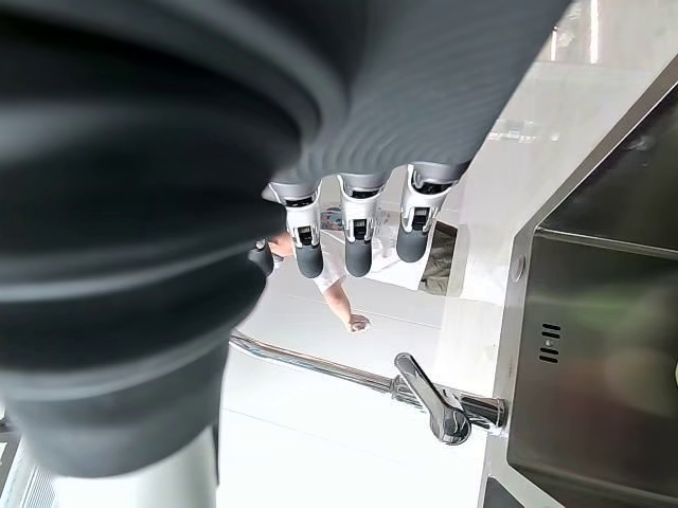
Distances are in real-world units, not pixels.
est. distance point [349, 198] to point [673, 86]: 0.25 m.
point [596, 194] observed depth: 0.35 m.
point [607, 436] depth: 0.34 m.
point [214, 28] z distance from camera: 0.04 m.
depth to point [122, 455]: 0.05 m.
range to point [381, 79]: 0.07 m.
point [607, 436] → point [214, 28] length: 0.47 m.
point [349, 198] z distance from camera: 0.15 m.
